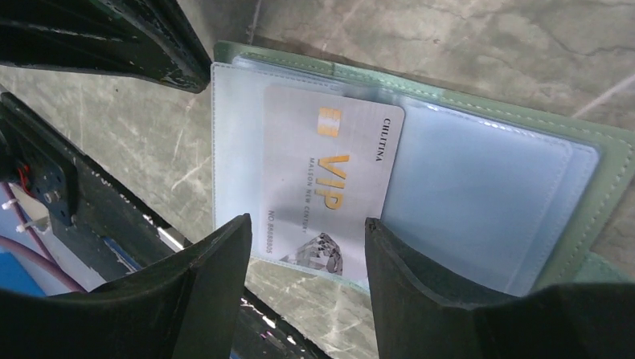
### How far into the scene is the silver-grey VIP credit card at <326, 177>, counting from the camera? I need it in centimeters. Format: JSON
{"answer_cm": 15.0}

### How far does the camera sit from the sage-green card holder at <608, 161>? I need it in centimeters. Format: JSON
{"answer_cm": 10.5}

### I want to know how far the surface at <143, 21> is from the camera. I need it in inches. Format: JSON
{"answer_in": 4.5}

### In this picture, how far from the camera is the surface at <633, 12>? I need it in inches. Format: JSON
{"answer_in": 3.6}

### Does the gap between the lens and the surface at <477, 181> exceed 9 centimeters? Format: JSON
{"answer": true}

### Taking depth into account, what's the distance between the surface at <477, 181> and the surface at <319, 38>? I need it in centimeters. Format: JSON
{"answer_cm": 8.3}

